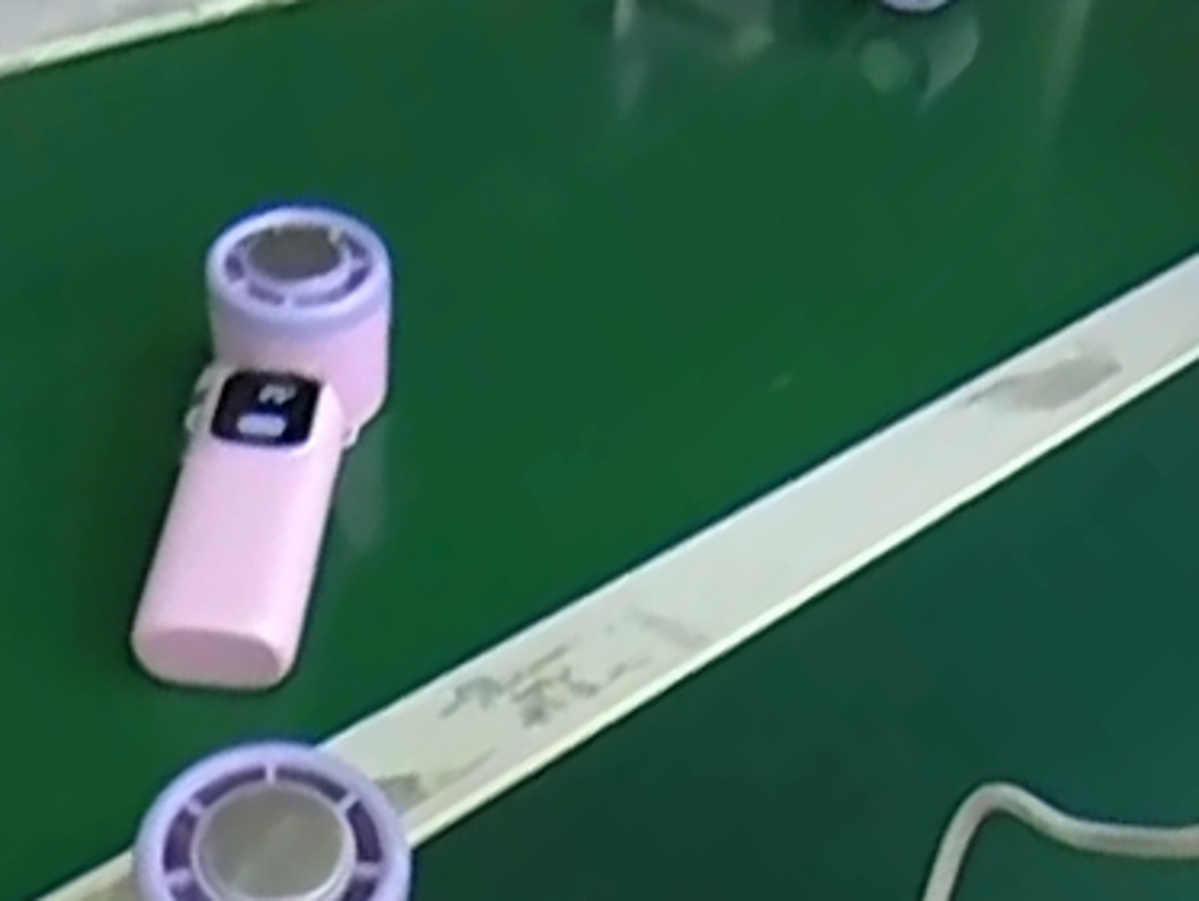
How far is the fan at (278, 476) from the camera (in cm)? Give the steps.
Edges: (318, 204), (219, 689)
Actual size ≈ 14.7 cm
Size in pixels = √((318 − 219)² + (689 − 204)²) = 495 px
Focal length ≈ 1790 px
Distance from the camera = focal length × actual size ÷ size in pixels = 1790 × 14.7 ÷ 495 = 53.2 cm
